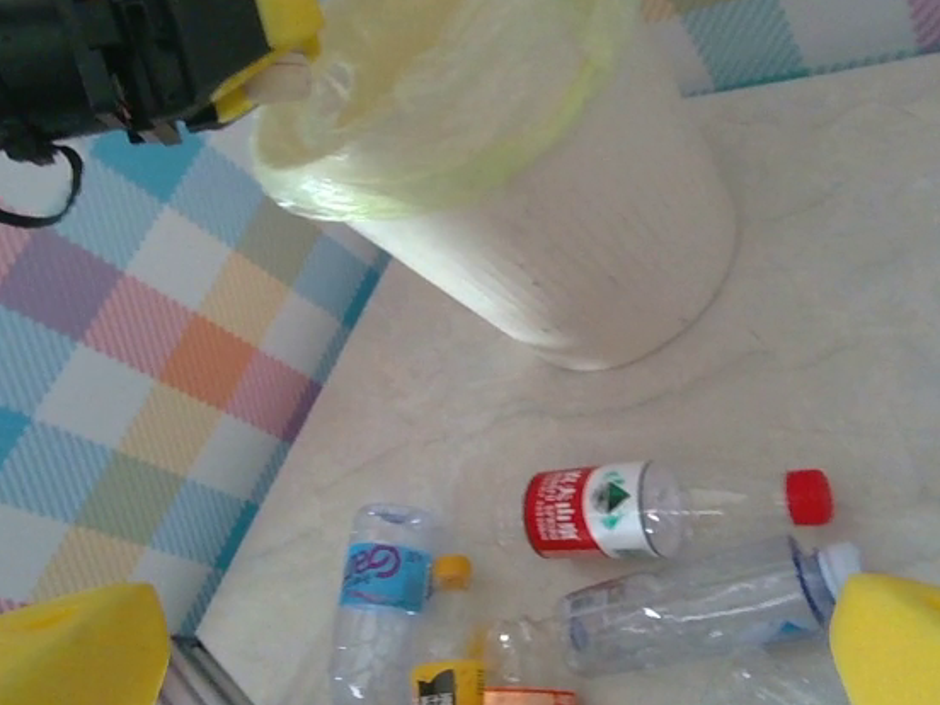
tool tip to the white cap, distance please
In centimetres, please. 32.3 centimeters away.
